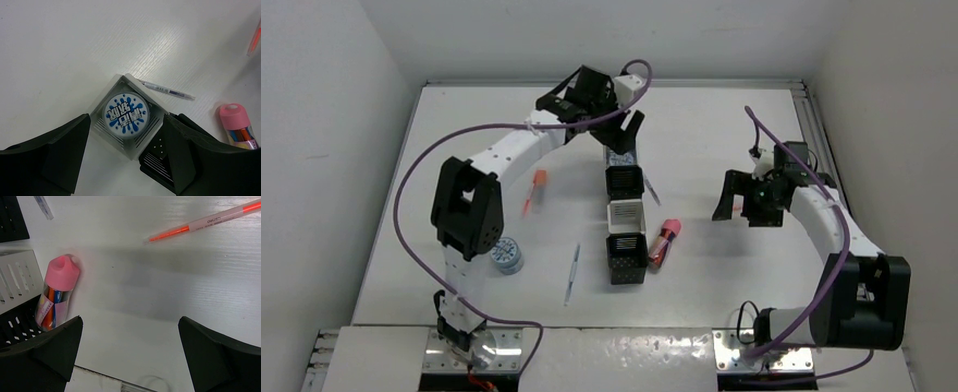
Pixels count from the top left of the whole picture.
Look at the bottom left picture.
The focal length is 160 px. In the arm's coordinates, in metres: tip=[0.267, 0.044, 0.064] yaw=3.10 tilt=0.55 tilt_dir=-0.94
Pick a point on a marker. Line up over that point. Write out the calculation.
Marker: at (57, 294)
Spot straight below the gripper: (152, 288)
Offset right in the image ≈ -0.130 m
Offset up in the image ≈ -0.013 m
Image right, in the arm's axes = (cos(yaw), sin(yaw)) = (cos(3.10), sin(3.10)) = (-0.999, 0.042)
Image up, in the arm's axes = (-sin(yaw), cos(yaw)) = (-0.042, -0.999)
Move = offset right × image right + offset up × image up = -0.130 × (-0.999, 0.042) + (-0.013) × (-0.042, -0.999) = (0.130, 0.008) m
Goal = tip + move = (0.267, 0.044) + (0.130, 0.008) = (0.397, 0.052) m
Distance to move = √(0.130² + 0.008²) = 0.130 m
Lined up before moving (within 0.02 m)? 0.130 ≥ 0.02, so no
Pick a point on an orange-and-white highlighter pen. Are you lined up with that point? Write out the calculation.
Orange-and-white highlighter pen: at (204, 224)
Spot straight below the gripper: (152, 288)
Offset right in the image ≈ 0.053 m
Offset up in the image ≈ 0.080 m
Image right, in the arm's axes = (cos(yaw), sin(yaw)) = (cos(3.10), sin(3.10)) = (-0.999, 0.042)
Image up, in the arm's axes = (-sin(yaw), cos(yaw)) = (-0.042, -0.999)
Move = offset right × image right + offset up × image up = 0.053 × (-0.999, 0.042) + 0.080 × (-0.042, -0.999) = (-0.056, -0.078) m
Goal = tip + move = (0.267, 0.044) + (-0.056, -0.078) = (0.211, -0.034) m
Distance to move = √((-0.056)² + (-0.078)²) = 0.096 m
Lined up (within 0.02 m)? 0.096 ≥ 0.02, so no
